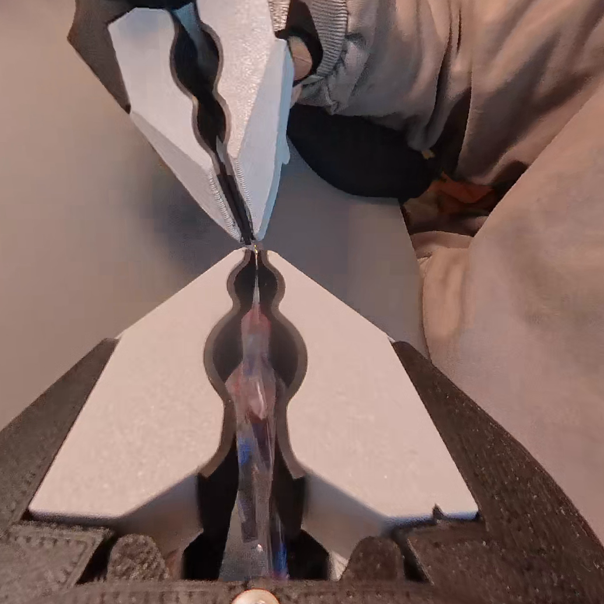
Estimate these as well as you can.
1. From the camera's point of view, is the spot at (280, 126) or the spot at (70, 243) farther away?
That would be the spot at (70, 243).
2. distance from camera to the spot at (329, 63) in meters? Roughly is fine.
The depth is 0.31 m.
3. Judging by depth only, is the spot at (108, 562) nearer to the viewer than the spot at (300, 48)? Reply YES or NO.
YES
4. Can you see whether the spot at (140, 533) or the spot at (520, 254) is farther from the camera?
The spot at (520, 254) is the farther one.
